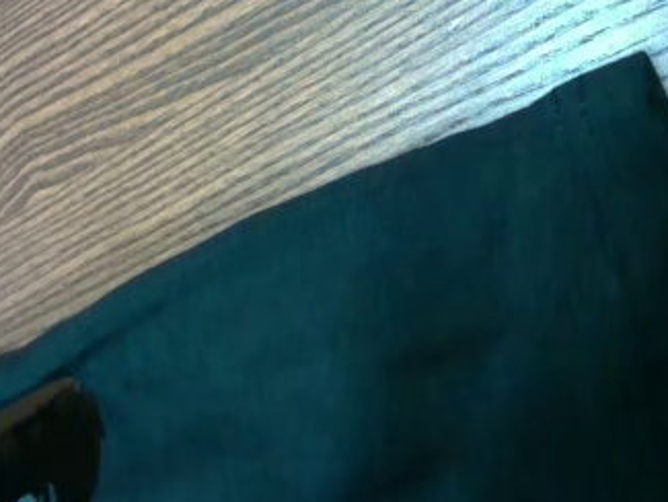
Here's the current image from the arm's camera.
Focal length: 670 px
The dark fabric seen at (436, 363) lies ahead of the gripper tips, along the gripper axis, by 6.2 cm.
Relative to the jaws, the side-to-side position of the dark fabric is 0.7 cm to the right.
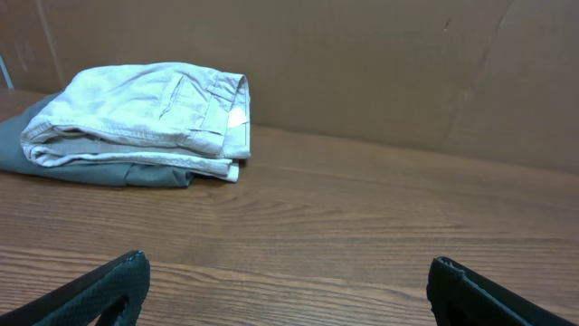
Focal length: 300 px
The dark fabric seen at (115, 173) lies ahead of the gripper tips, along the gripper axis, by 24.8 cm.
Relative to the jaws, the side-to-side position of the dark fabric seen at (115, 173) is 21.7 cm to the left.
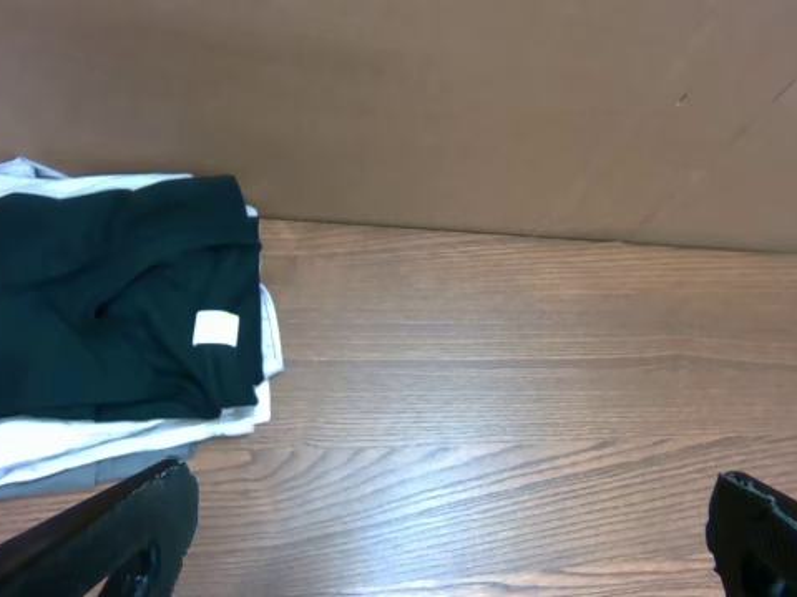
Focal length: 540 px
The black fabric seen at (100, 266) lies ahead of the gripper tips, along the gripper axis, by 31.6 cm.
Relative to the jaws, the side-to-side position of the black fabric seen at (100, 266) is 27.8 cm to the left.
